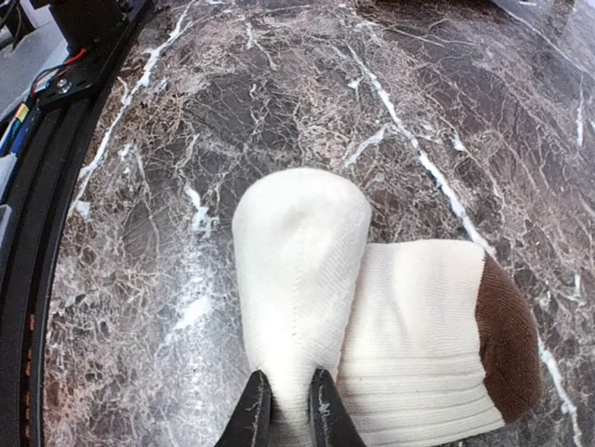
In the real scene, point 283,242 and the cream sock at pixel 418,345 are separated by 59 mm, point to point.
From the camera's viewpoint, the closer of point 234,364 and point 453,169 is point 234,364.
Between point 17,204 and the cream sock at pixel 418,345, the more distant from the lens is point 17,204.
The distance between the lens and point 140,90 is 197 mm.
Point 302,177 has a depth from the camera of 95 mm.
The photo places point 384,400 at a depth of 91 mm.
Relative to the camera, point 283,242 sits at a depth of 93 mm.
